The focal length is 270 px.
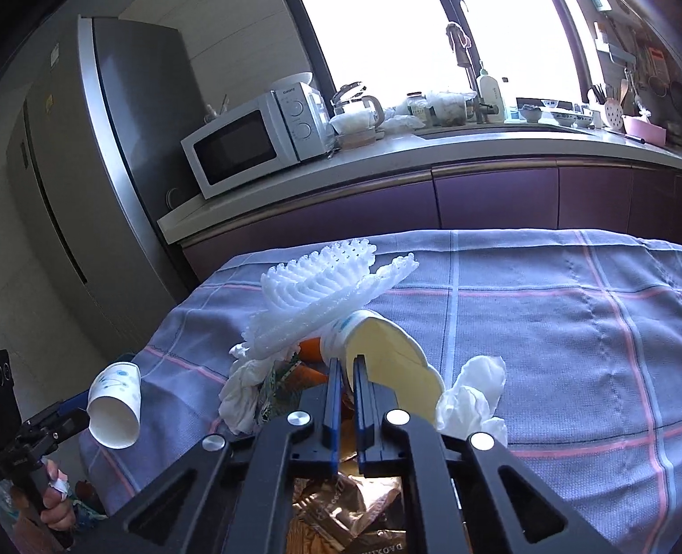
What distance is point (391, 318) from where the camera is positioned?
23.7 centimetres

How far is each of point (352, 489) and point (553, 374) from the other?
154 mm

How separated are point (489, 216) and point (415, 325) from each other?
475 millimetres

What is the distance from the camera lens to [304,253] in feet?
1.297

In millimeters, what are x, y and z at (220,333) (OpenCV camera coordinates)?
(-136, 61, 282)

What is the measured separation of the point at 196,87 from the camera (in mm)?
875

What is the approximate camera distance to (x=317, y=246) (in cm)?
40.4

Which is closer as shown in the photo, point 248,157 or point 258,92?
point 248,157

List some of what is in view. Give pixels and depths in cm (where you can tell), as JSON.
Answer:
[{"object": "purple cabinets", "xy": [497, 201], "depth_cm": 53.5}, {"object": "crumpled tissue", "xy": [475, 391]}, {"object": "gold foil wrapper", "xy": [342, 507], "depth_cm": 7.4}]

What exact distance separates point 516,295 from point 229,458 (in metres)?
0.244

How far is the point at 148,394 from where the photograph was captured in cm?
22.7

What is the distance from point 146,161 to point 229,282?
2.057 feet

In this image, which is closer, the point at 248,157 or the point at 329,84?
the point at 248,157

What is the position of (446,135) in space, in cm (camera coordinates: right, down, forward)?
(33.6, -46.4, 75.4)

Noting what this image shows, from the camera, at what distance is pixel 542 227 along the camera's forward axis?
0.540 meters

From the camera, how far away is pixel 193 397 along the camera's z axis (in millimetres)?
216

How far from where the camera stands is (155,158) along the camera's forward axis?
0.676 metres

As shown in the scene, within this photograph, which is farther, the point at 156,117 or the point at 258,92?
the point at 258,92
